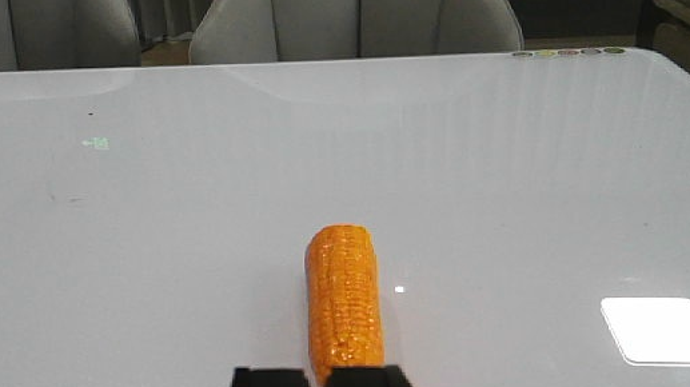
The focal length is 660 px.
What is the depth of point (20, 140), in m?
0.68
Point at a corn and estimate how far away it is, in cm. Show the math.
Position in the image: (346, 334)
Endpoints: (308, 308), (377, 302)
Apparent size = √((377 - 308)² + (308 - 302)²) = 69 px
Actual size ≈ 3.7 cm
Distance = focal length × actual size / apparent size = 660 × 3.7 / 69 = 35.4 cm
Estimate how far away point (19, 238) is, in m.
0.50
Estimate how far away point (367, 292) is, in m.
0.35
